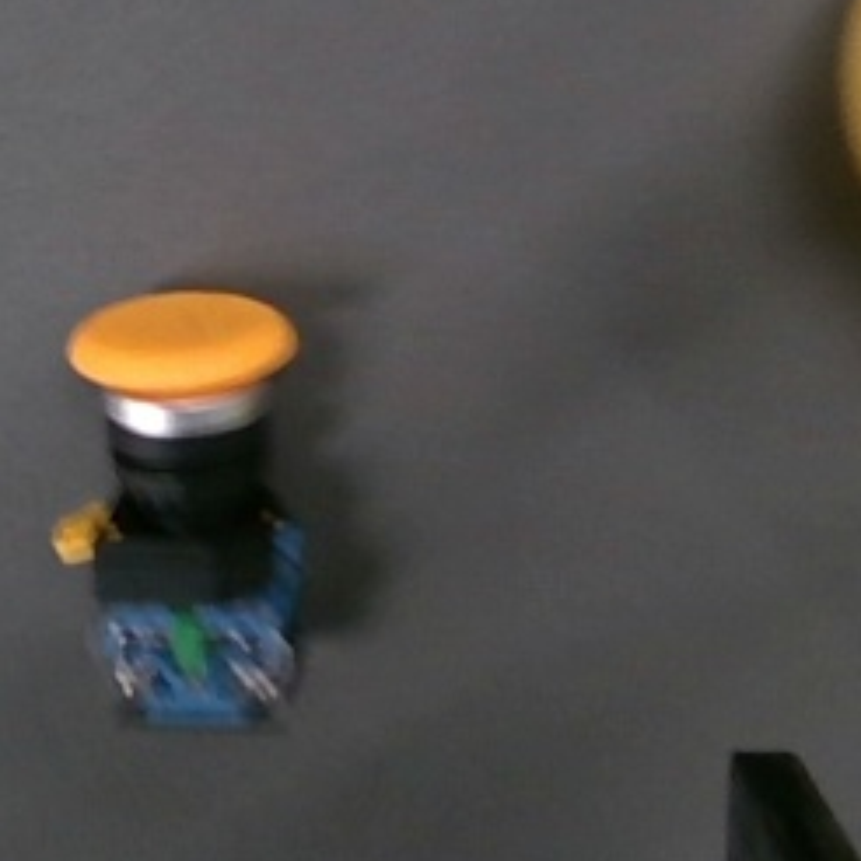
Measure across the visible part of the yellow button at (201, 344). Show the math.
True span ≈ 3.8 cm
Edges: (68, 344), (295, 344)
Span in the image = 295 - 68 = 227 px
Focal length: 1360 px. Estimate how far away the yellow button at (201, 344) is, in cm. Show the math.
Depth = focal length * true span / span in the image = 1360 * 3.8 / 227 = 22.8 cm
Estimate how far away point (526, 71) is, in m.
0.241
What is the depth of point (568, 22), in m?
0.238
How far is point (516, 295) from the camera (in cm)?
25.2
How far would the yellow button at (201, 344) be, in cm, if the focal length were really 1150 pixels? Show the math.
Depth = focal length * true span / span in the image = 1150 * 3.8 / 227 = 19.3 cm
